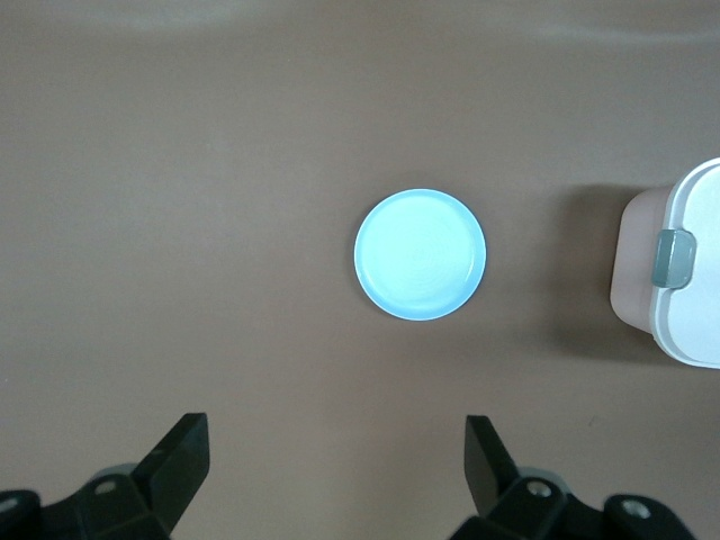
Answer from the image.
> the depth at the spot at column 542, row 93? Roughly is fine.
Looks like 618 millimetres.
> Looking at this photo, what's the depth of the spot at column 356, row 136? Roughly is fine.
Roughly 620 millimetres from the viewpoint.
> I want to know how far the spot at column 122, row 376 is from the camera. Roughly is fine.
About 648 millimetres from the camera.
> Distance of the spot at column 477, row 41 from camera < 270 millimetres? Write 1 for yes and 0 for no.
0
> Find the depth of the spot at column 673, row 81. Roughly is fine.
Roughly 618 millimetres from the viewpoint.
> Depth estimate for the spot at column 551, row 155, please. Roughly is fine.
The camera is 625 millimetres from the spot at column 551, row 155.
